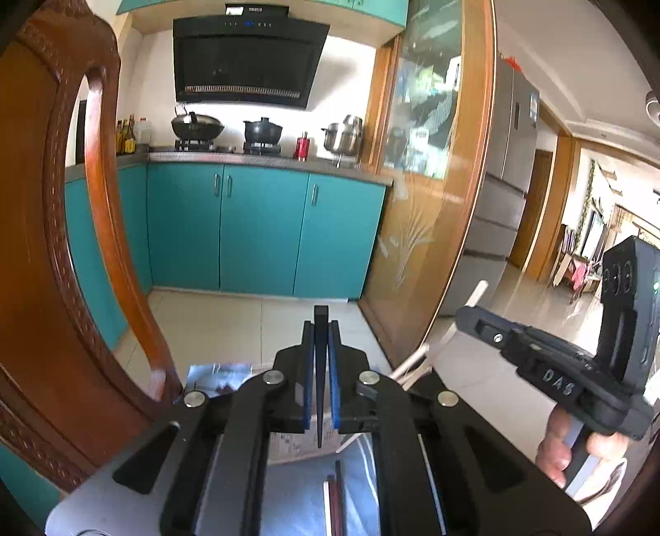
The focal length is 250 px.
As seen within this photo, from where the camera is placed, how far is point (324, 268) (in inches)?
56.30

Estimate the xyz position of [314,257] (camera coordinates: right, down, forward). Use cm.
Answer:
(-3.1, -5.2, 138.8)

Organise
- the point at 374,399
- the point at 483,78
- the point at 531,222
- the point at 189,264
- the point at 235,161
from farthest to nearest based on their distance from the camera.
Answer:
the point at 531,222, the point at 189,264, the point at 235,161, the point at 483,78, the point at 374,399

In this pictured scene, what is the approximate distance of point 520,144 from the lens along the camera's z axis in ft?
3.64

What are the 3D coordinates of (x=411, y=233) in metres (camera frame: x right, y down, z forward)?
(0.421, -0.154, 1.111)

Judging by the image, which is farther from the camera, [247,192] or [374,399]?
[247,192]

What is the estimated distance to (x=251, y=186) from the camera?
45.47 inches

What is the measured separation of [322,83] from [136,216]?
1.44 m

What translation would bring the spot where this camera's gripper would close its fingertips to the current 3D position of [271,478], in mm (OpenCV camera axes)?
(-71, 278, 140)

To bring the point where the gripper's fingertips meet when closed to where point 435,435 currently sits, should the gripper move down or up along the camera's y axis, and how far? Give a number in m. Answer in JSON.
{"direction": "down", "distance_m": 0.019}

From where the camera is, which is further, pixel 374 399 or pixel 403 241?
pixel 403 241

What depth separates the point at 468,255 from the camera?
1375 millimetres

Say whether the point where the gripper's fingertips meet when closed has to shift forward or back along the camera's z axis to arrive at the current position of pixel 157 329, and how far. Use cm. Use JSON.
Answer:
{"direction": "forward", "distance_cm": 18.5}

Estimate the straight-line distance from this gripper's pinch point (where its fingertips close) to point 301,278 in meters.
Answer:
1.31

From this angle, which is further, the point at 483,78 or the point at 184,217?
the point at 184,217

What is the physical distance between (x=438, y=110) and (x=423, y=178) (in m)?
0.33

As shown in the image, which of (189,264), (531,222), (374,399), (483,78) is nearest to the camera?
(374,399)

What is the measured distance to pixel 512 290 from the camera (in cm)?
229.0

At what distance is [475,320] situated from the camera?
14.5 cm

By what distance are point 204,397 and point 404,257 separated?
116.8 cm

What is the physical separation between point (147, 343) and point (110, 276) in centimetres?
11.4

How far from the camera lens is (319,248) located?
4.498 ft

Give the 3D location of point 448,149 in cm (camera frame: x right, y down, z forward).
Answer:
(51.2, -46.5, 83.7)

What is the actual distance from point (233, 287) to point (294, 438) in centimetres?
120.5

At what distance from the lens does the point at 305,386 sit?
8.3 centimetres

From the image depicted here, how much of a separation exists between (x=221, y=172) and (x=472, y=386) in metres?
1.68

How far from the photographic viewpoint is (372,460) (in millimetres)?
314
